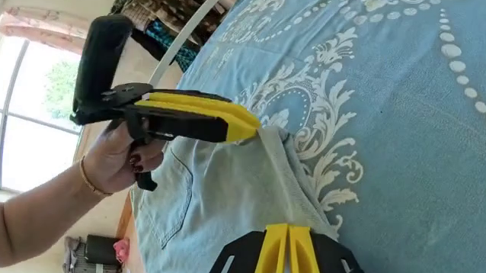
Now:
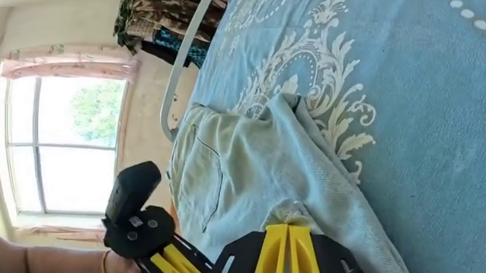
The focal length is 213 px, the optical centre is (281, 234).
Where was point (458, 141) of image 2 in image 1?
[436, 216]
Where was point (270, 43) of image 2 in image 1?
[265, 68]
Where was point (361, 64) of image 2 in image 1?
[356, 118]
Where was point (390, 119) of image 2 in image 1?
[376, 181]
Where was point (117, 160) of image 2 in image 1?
[79, 147]
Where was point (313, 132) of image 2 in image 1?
[299, 174]
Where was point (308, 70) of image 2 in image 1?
[300, 109]
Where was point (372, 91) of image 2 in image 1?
[363, 149]
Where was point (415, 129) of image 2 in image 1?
[399, 196]
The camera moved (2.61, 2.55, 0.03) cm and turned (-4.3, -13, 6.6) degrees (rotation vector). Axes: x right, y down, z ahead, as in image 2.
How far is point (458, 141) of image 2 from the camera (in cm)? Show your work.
Same point in image 1: (436, 216)
Lens distortion: too large to triangulate
Depth ≈ 11.4 cm
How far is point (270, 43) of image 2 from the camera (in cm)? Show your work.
Same point in image 1: (265, 68)
Lens distortion: too large to triangulate
Depth ≈ 30.0 cm
